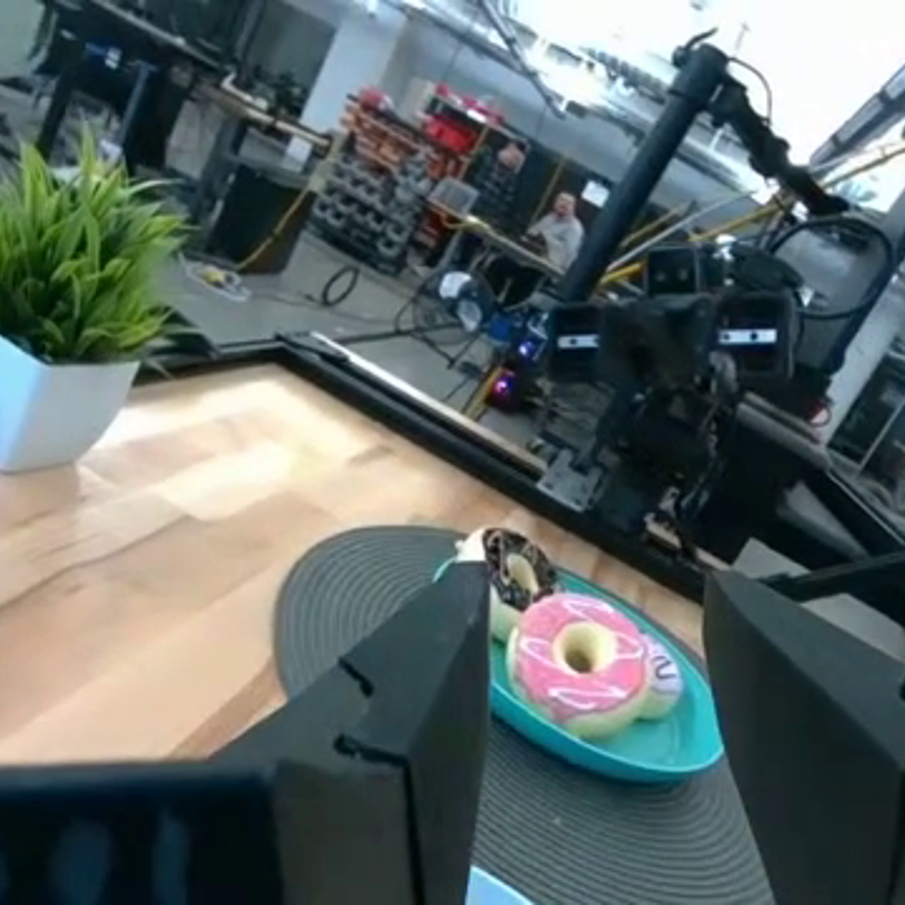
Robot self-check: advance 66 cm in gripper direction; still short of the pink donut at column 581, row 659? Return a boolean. False
